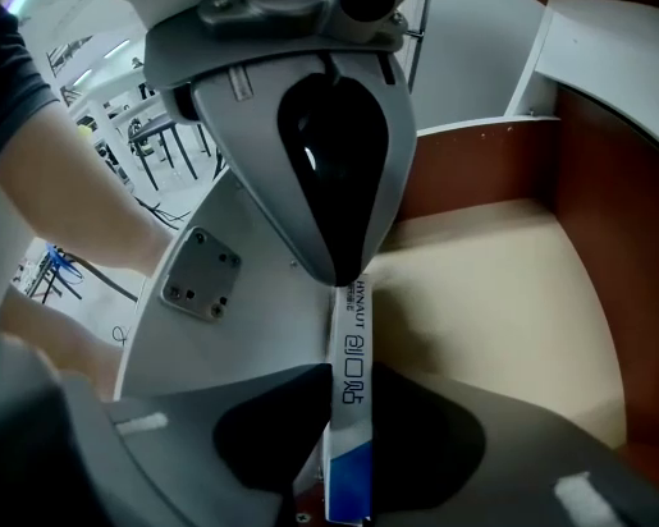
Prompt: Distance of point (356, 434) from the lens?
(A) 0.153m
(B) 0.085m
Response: B

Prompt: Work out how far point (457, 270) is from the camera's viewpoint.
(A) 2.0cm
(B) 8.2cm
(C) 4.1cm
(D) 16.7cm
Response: D

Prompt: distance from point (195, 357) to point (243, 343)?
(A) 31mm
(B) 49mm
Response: A

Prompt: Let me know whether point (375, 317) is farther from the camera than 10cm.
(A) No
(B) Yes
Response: B

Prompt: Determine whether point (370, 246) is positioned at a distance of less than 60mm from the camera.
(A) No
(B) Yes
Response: A

